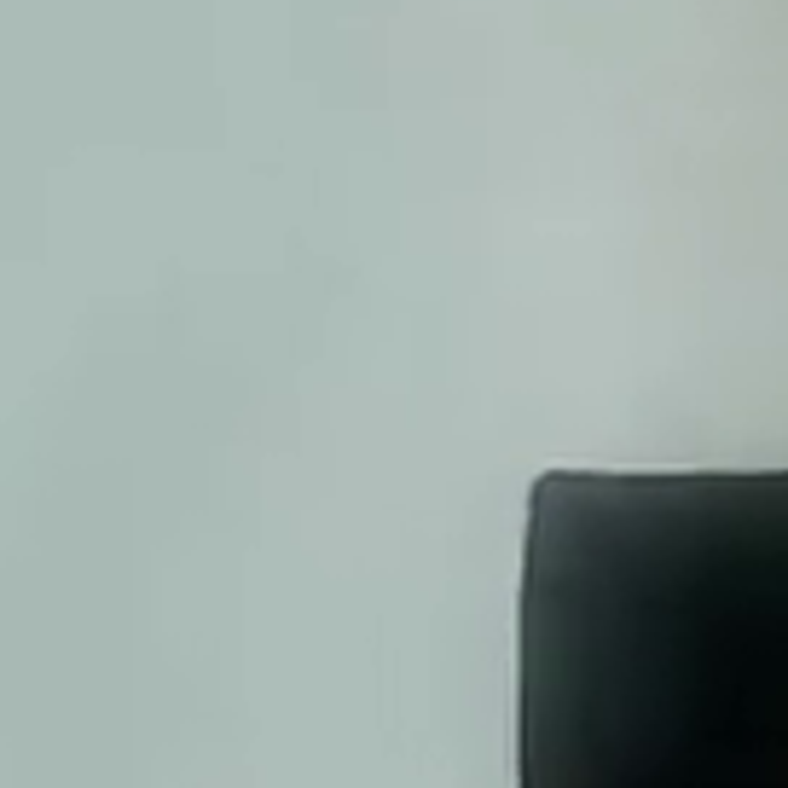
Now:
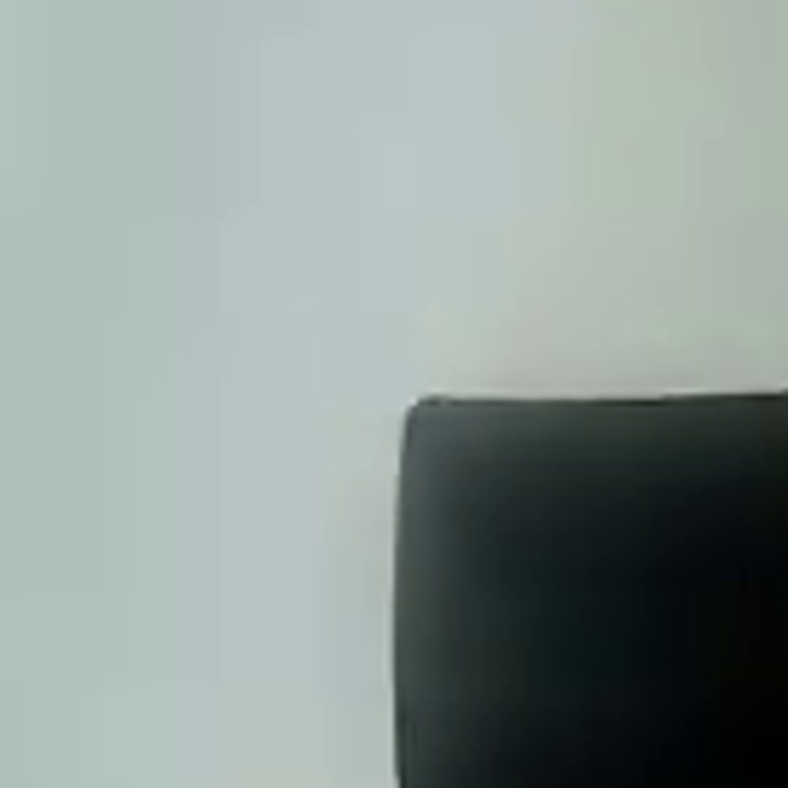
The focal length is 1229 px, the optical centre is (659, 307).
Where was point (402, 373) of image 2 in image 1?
[519, 415]
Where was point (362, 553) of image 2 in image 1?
[470, 567]
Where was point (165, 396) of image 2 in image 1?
[304, 418]
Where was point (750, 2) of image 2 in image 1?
out of view
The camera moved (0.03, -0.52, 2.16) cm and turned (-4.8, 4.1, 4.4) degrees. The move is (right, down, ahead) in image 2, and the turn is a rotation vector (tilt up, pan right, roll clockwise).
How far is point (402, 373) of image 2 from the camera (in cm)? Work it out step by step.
In image 1: (519, 415)
Lens distortion: small
Without the rotation = (519, 415) rotated by (4.8, -4.1, -4.4) degrees = (435, 326)
Shift in y = 326 - 373 = -47 px
Pixels from centre = 326 - 307 = 19 px
Depth = (focal length * move down - pixels from centre * move ahead) / shift = (1229 * (-0.52) - 19 * 2.16) / (-47) = (-639.08 - 41.04) / (-47) = -680.12 / (-47) = 14.5 cm
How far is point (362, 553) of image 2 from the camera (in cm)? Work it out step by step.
In image 1: (470, 567)
Lens distortion: too large to triangulate
Depth by eye ~ 14.1 cm
